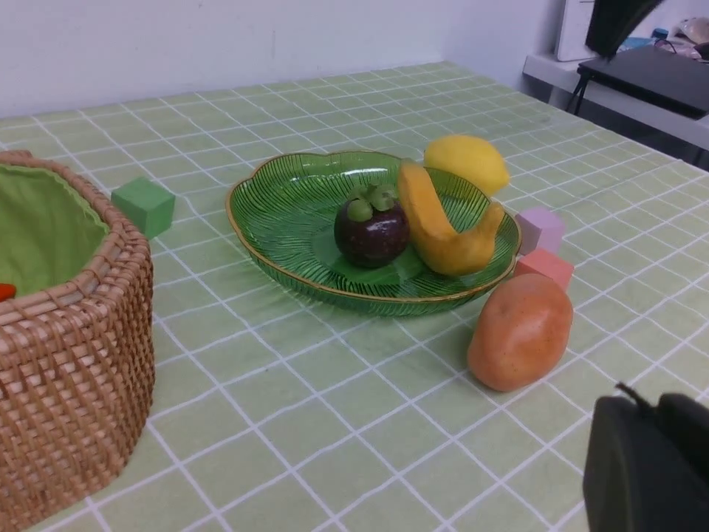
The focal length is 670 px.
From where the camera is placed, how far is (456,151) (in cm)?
66.5

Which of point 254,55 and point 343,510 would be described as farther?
point 254,55

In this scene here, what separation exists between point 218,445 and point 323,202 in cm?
29.7

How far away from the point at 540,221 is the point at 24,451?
457 millimetres

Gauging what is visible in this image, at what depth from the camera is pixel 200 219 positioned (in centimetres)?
57.7

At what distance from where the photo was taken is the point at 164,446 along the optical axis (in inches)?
14.38

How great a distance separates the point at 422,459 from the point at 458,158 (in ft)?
1.190

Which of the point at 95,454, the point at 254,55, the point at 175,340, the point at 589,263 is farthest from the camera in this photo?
the point at 254,55

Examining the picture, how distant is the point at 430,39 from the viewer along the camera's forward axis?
105.5 cm

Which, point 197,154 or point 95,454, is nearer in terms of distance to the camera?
point 95,454

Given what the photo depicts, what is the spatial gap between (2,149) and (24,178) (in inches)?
11.50

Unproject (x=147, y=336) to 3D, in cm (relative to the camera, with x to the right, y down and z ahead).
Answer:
(-10.6, 3.6, 34.8)

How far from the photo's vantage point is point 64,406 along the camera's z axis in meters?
0.299

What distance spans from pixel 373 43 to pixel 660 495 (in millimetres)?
959

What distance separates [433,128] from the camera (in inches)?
33.98

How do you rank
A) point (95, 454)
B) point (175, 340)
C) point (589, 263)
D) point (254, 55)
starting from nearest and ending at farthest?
point (95, 454), point (175, 340), point (589, 263), point (254, 55)

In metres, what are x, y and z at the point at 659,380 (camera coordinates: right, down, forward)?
(0.229, 0.086, 0.492)

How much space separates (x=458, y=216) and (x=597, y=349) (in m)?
0.195

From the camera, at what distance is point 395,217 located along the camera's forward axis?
0.520 meters

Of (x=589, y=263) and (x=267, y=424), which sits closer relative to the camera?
(x=267, y=424)

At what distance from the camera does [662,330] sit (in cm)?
55.0

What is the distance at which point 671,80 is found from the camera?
45.61 inches

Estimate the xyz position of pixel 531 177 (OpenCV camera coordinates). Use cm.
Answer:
(21.0, -10.5, 78.3)
